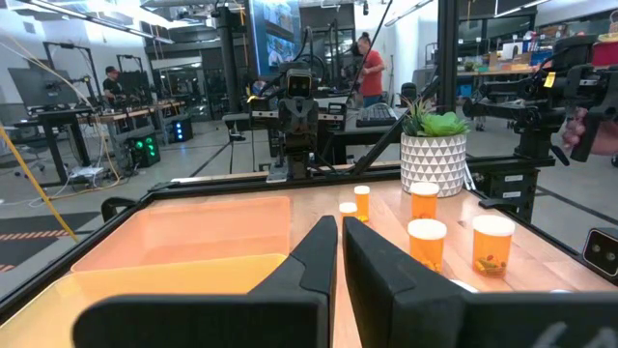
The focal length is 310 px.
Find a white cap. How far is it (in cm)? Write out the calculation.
Location: (426, 228)
Edges: (407, 229), (446, 229)
Apparent span = 446 - 407 = 39 px
True span ≈ 4.5 cm
Depth = focal length × true span / apparent span = 310 × 4.5 / 39 = 35.8 cm
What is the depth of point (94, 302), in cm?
34.1
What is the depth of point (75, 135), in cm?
378.1
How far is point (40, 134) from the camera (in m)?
3.582
